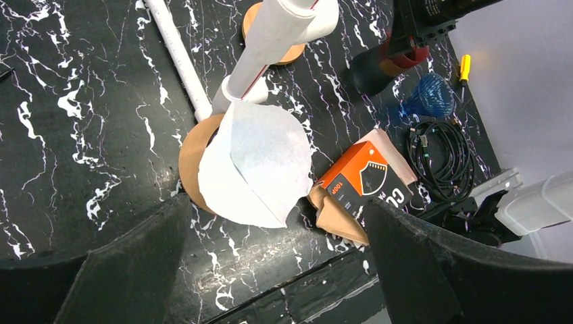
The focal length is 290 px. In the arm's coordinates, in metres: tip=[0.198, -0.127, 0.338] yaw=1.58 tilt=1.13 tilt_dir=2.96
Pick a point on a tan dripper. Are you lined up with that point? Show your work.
Tan dripper: pixel (191, 158)
Spot straight below the gripper: (230, 210)
Error right in the image ≈ -0.026 m
Error up in the image ≈ 0.059 m
Image right, in the arm's axes = (cos(yaw), sin(yaw)) = (cos(1.58), sin(1.58)) = (-0.009, 1.000)
Image up, in the arm's axes = (-sin(yaw), cos(yaw)) = (-1.000, -0.009)
Move = error right · image right + error up · image up = -0.026 · (-0.009, 1.000) + 0.059 · (-1.000, -0.009) = (-0.059, -0.027) m
Goal = tip + move = (0.198, -0.127) + (-0.059, -0.027) = (0.139, -0.154) m
Length of the move = √((-0.059)² + (-0.027)²) = 0.065 m
Lined up (within 0.02 m)? 0.065 ≥ 0.02, so no
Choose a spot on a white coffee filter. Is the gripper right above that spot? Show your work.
White coffee filter: pixel (259, 158)
Spot straight below the gripper: (230, 210)
Error right in the image ≈ 0.021 m
Error up in the image ≈ 0.044 m
Image right, in the arm's axes = (cos(yaw), sin(yaw)) = (cos(1.58), sin(1.58)) = (-0.009, 1.000)
Image up, in the arm's axes = (-sin(yaw), cos(yaw)) = (-1.000, -0.009)
Move = error right · image right + error up · image up = 0.021 · (-0.009, 1.000) + 0.044 · (-1.000, -0.009) = (-0.044, 0.021) m
Goal = tip + move = (0.198, -0.127) + (-0.044, 0.021) = (0.154, -0.106) m
Length of the move = √((-0.044)² + 0.021²) = 0.049 m
Lined up (within 0.02 m)? 0.049 ≥ 0.02, so no
